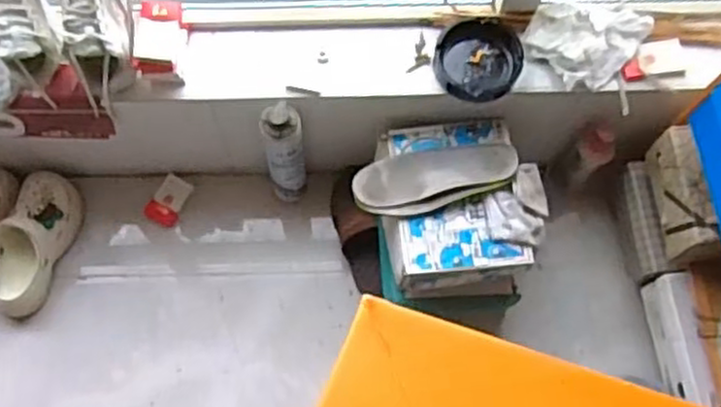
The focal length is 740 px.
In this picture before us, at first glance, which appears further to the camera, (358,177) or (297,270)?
(297,270)

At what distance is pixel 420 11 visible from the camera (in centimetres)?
119.9

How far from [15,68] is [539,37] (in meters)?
0.81

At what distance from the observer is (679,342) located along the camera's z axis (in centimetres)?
121.3

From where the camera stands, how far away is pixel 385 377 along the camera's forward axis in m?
0.48

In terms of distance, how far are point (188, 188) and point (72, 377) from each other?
0.40 meters

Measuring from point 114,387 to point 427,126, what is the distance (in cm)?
71.4

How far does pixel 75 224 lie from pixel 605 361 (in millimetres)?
976

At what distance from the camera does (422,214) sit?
1.19 meters

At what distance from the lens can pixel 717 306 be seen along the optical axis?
3.772 ft

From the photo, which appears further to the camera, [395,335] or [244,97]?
[244,97]

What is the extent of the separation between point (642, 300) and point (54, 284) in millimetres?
1075

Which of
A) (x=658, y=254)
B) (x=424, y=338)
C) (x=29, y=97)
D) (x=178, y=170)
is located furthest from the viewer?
(x=178, y=170)

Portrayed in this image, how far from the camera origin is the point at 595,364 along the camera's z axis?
130.4 centimetres

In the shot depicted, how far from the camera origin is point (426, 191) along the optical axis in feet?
3.88

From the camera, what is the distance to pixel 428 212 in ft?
3.91

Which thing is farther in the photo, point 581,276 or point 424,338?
point 581,276

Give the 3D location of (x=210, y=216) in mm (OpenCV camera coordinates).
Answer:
(-295, 24, 1433)

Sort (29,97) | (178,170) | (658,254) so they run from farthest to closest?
(178,170) > (658,254) > (29,97)

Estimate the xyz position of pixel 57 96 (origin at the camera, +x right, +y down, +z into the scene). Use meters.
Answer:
(-0.466, -0.164, 1.113)

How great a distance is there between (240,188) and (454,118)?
0.44 m

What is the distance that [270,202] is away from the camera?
4.620 feet

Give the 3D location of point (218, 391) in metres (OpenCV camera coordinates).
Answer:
(-0.246, 0.327, 1.283)
